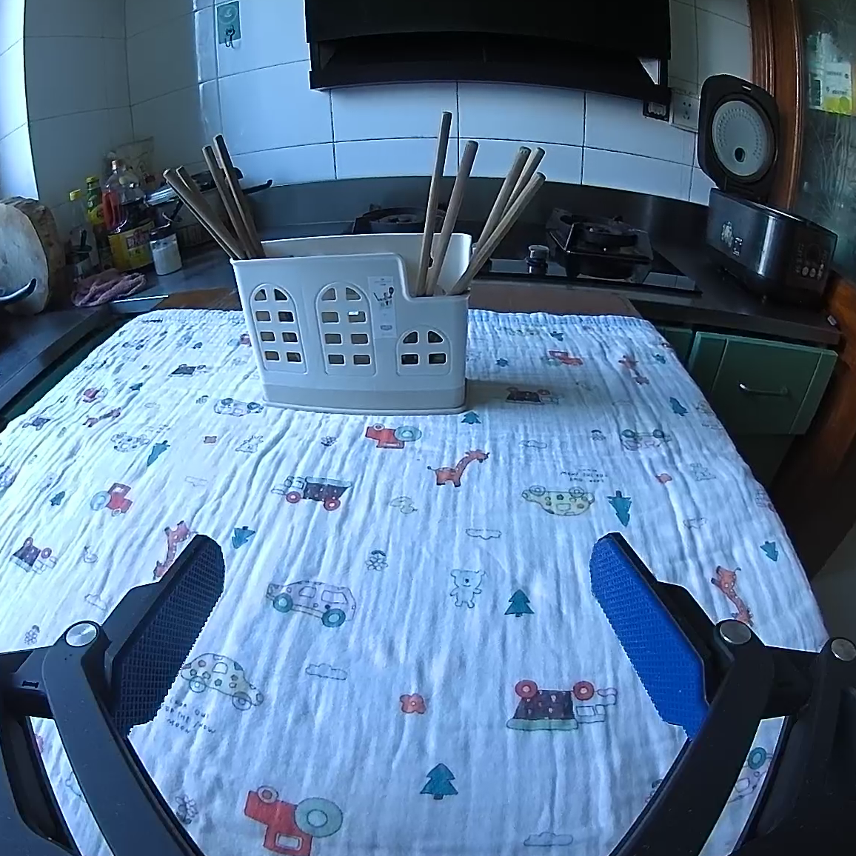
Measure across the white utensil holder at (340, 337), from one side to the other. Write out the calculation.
Real size ≈ 15.5 cm
Edges: (348, 235), (353, 412)
Size in the image = √((353 - 348)² + (412 - 235)²) = 177 px
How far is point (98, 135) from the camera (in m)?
0.887
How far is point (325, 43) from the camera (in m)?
0.832
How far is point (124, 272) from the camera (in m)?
0.893
